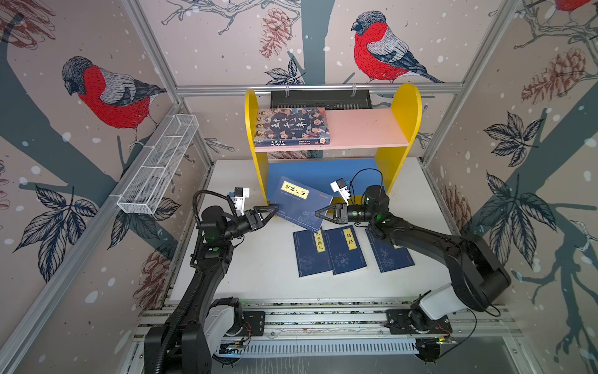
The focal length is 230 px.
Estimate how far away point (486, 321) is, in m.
0.76
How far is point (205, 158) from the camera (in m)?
1.21
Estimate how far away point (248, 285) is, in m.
0.83
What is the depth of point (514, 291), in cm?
73.3
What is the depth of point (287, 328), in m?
0.74
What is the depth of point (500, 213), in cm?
77.5
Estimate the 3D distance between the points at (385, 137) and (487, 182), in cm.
43.7
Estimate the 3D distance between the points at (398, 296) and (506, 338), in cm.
33.2
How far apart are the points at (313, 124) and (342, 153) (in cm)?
54.0
